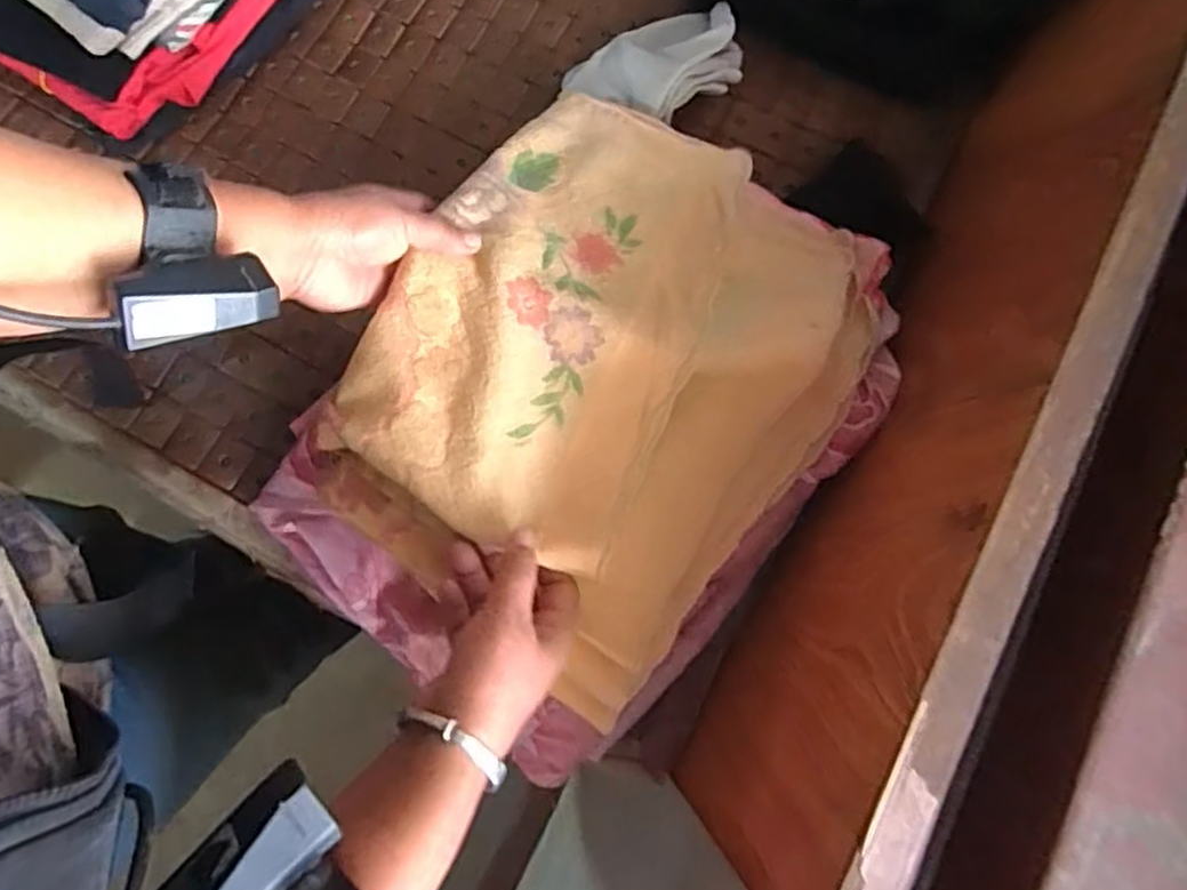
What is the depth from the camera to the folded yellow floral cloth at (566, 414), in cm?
50.2
